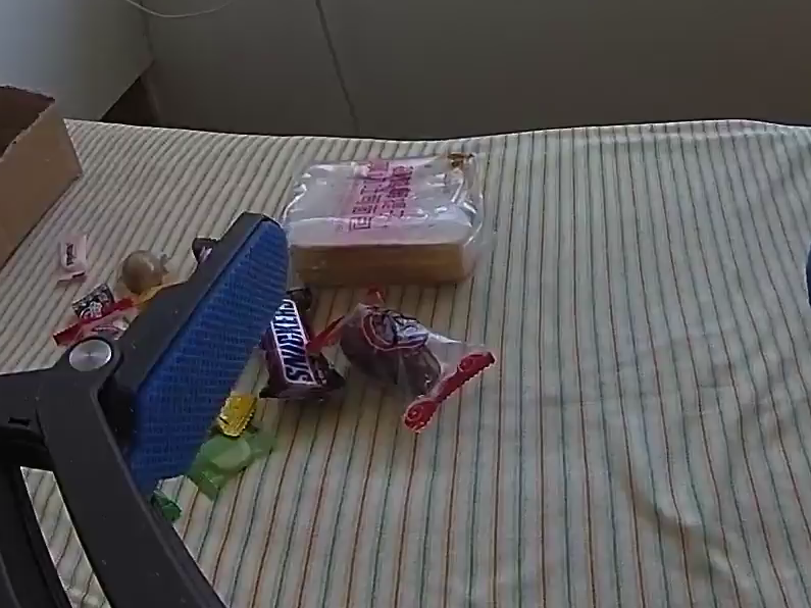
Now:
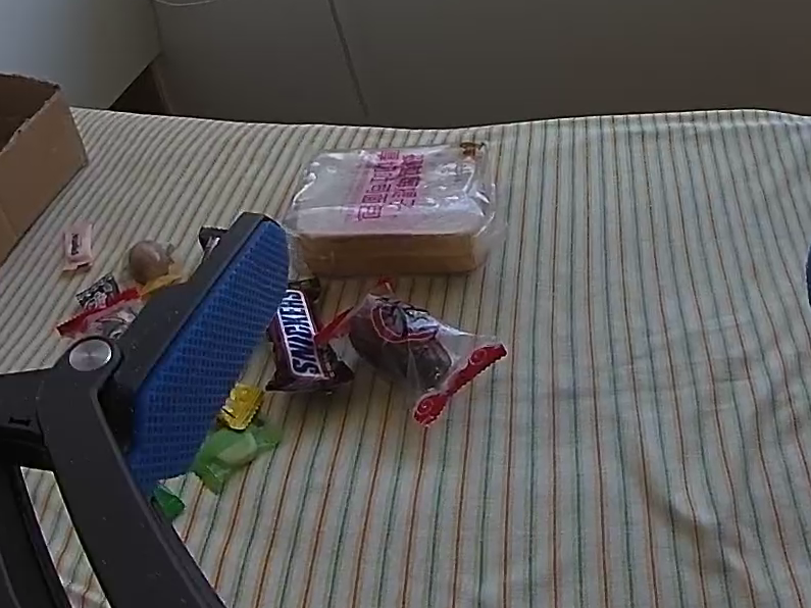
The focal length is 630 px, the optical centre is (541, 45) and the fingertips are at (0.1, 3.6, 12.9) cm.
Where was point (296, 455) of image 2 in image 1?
[290, 460]
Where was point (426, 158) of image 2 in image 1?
[416, 169]
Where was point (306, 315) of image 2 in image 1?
[298, 324]
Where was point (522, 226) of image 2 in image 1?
[510, 237]
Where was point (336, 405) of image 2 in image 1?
[328, 412]
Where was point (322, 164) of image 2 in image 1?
[313, 176]
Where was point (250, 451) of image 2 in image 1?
[244, 457]
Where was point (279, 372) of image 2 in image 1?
[272, 380]
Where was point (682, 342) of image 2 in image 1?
[668, 349]
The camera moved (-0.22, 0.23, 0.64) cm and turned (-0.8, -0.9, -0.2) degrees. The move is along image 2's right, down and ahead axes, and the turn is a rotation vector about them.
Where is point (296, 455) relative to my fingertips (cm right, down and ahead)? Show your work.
Same point in image 1: (290, 460)
Lens distortion: too large to triangulate
Estimated depth ≈ 21.6 cm
Right of the camera ≈ -10.7 cm
Down from the camera ≈ 17.9 cm
From the fingertips = (right, down, depth) - fingertips = (-10.7, 17.9, 21.6) - (0.1, 3.6, 12.9) = (-10.8, 14.3, 8.7) cm
If I closed now, would that point be between the fingertips? no
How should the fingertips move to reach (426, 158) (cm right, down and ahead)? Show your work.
Same point in image 1: (416, 169)
Lens distortion: small
Corrected for the turn = (416, 169) rotated by (0.8, 0.9, 0.2) degrees = (426, 159)
Parallax in y = 159 - 158 = 1 px, too small to triangulate
Estimated depth ≈ 35.6 cm
Right of the camera ≈ -6.6 cm
Down from the camera ≈ 6.6 cm
From the fingertips = (right, down, depth) - fingertips = (-6.6, 6.6, 35.6) - (0.1, 3.6, 12.9) = (-6.7, 3.0, 22.7) cm
If I closed now, would that point be between the fingertips? no
